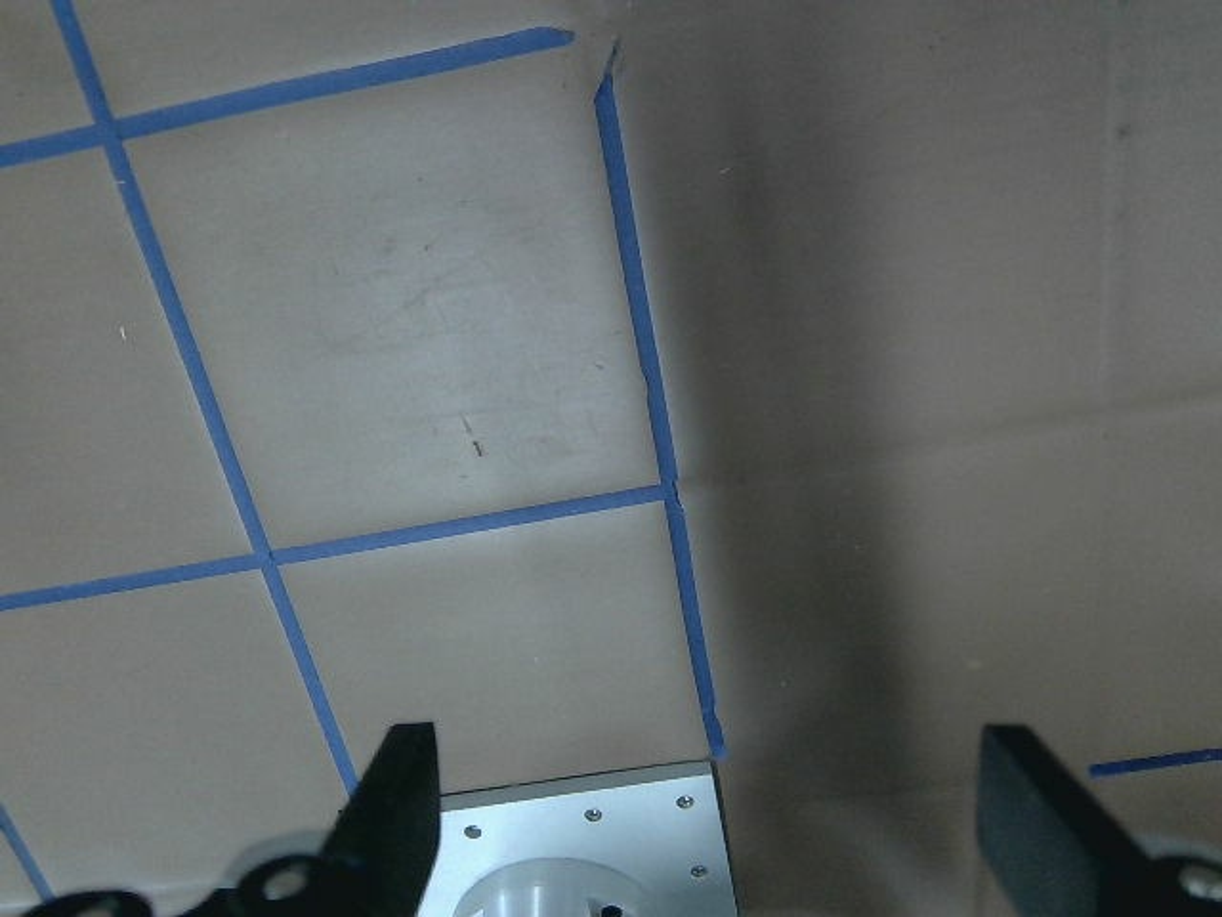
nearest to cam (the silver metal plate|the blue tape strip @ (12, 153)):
The blue tape strip
